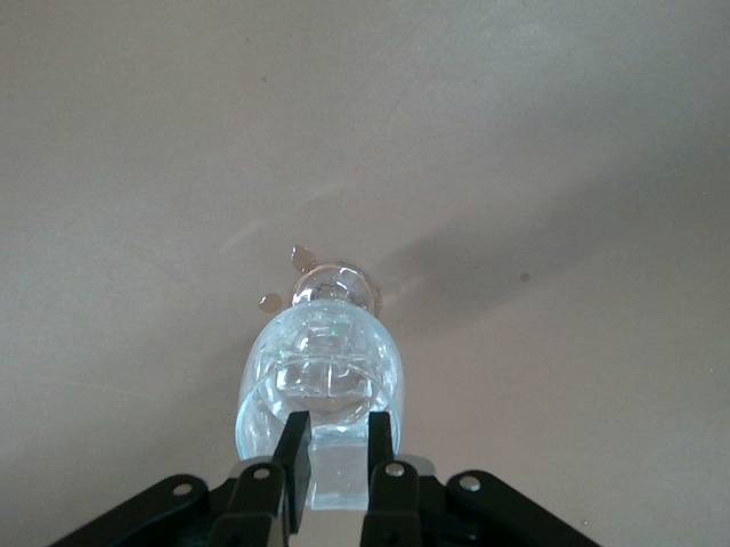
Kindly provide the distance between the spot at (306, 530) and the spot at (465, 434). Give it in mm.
174

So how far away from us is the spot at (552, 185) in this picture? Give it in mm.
350

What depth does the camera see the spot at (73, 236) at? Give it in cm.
34.6

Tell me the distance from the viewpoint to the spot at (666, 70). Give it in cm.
33.6

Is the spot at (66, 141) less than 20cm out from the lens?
No.

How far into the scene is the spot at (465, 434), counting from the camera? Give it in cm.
39.0

